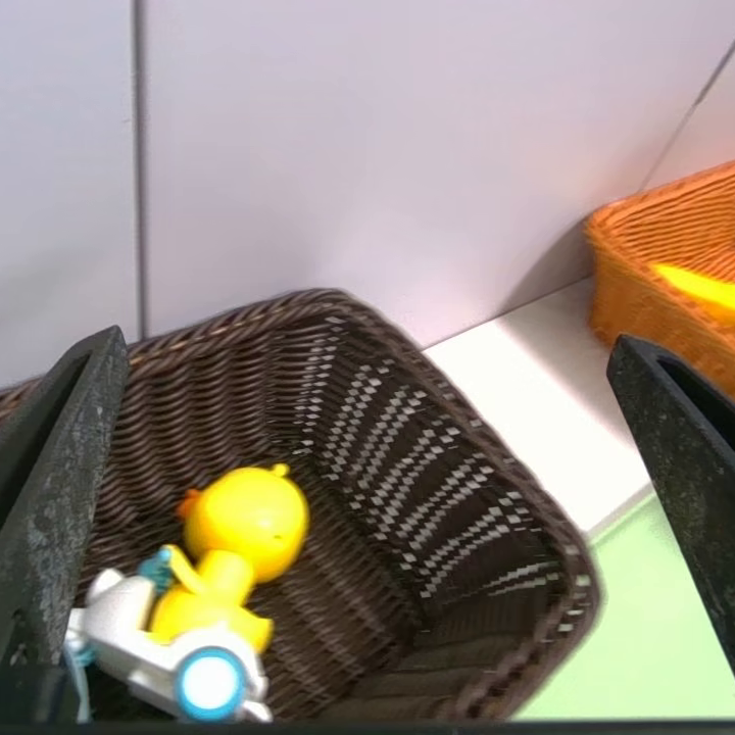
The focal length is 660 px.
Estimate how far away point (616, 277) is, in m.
0.455
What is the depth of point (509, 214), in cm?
40.2
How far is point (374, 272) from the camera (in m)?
0.356
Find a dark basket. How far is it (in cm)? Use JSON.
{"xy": [431, 605], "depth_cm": 32.7}
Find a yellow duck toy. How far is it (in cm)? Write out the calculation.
Pixel: (245, 517)
Endpoints: (206, 626), (260, 467)
Apparent span = √((260 − 206)² + (626 − 467)²) = 168 px
True span ≈ 7.3 cm
Distance = focal length × true span / apparent span = 660 × 7.3 / 168 = 28.7 cm
